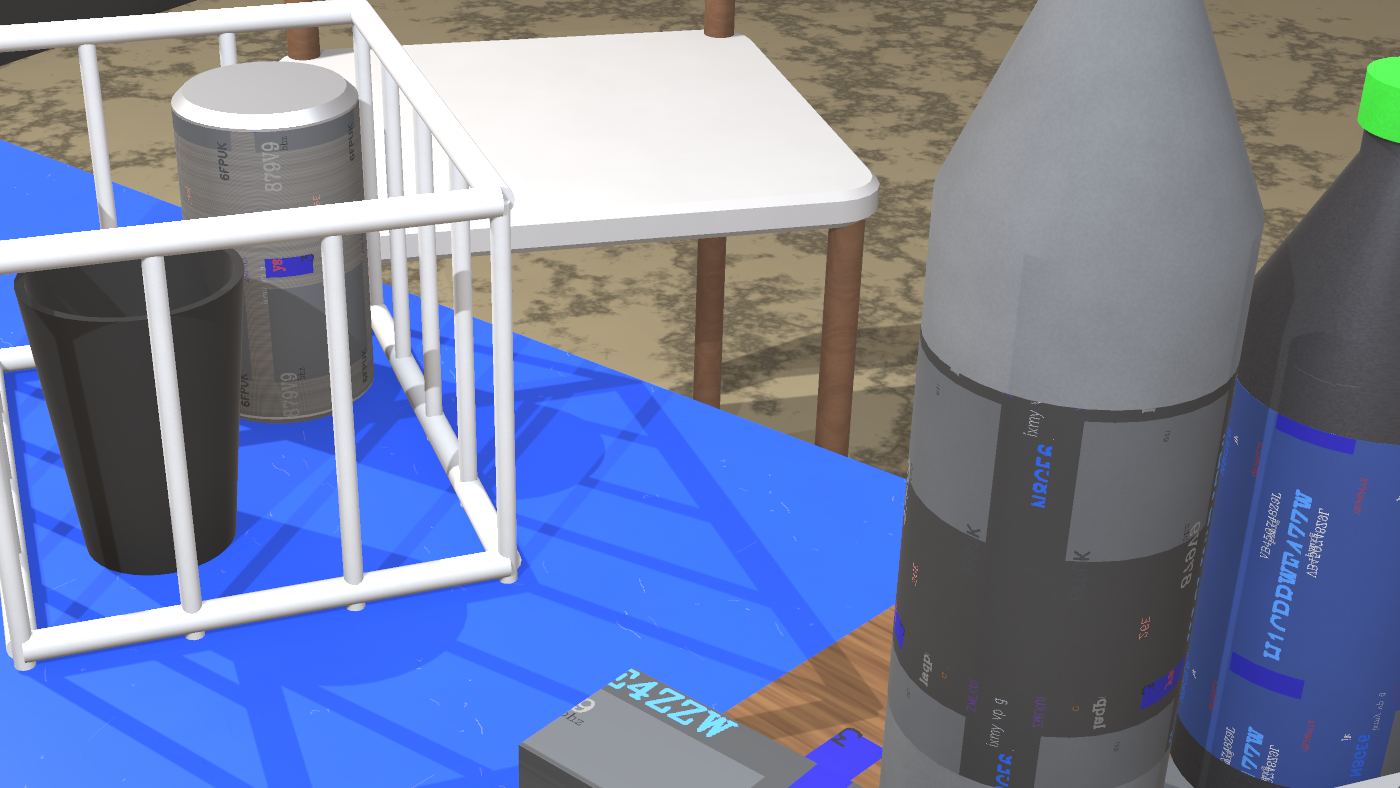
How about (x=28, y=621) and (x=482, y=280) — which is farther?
(x=482, y=280)

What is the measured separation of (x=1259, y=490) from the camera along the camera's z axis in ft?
1.652

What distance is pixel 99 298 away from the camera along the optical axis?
2.101 ft

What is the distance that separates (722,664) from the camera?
600 mm

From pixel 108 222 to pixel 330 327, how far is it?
20.8 cm

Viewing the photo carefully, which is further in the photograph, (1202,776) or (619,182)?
(619,182)

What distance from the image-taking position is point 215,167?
67.7cm

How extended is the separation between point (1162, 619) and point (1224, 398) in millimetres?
58

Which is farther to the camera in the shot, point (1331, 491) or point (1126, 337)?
point (1331, 491)

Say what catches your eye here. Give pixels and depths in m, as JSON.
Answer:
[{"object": "can", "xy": [272, 164], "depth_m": 0.675}]

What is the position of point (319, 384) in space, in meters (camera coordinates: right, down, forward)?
(-0.141, -0.004, 0.720)

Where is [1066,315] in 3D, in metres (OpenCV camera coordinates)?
(0.081, -0.017, 0.426)

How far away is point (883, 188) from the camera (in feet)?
8.889

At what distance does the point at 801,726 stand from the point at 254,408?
0.858ft

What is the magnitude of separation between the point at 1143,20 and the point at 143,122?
8.627ft

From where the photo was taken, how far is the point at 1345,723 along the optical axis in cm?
51.9

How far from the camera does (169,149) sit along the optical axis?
9.069 feet

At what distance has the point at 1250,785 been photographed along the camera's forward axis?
537 millimetres
